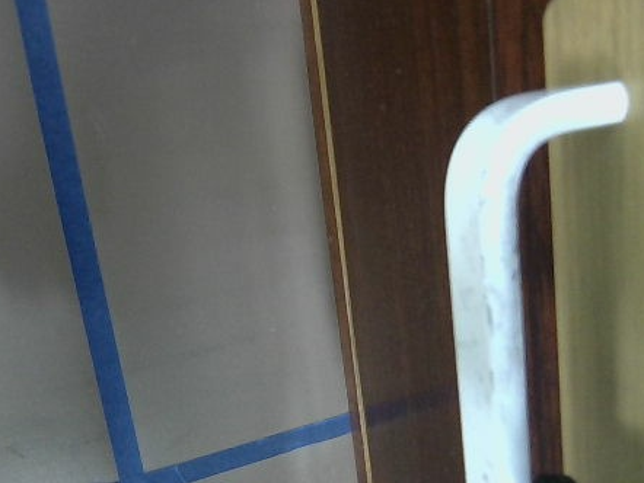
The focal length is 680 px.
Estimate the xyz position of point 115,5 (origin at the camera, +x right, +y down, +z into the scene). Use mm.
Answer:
(-74, -85, 238)

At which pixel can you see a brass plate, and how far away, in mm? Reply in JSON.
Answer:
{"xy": [618, 266], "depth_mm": 135}

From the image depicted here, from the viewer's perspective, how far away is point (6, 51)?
22.6cm

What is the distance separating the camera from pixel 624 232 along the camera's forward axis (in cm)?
13.2

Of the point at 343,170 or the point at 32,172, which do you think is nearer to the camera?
the point at 32,172

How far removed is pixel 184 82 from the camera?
251mm

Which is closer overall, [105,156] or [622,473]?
[622,473]

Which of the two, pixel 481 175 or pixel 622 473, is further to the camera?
pixel 622 473

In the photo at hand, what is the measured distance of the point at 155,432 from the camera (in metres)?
0.27

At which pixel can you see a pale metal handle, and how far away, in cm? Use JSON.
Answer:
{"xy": [485, 338], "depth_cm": 12.9}

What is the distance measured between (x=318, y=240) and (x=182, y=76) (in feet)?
0.28

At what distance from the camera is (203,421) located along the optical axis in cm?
27.5

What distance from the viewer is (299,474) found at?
0.30m

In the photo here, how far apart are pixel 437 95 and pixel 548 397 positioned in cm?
8.5

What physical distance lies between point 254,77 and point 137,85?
1.77 inches

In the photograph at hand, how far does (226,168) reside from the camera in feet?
0.86

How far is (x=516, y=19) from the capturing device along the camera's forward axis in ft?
0.51

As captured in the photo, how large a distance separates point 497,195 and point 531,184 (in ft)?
0.12

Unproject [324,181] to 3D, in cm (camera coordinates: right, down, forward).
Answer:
(0.1, -2.5, 27.6)
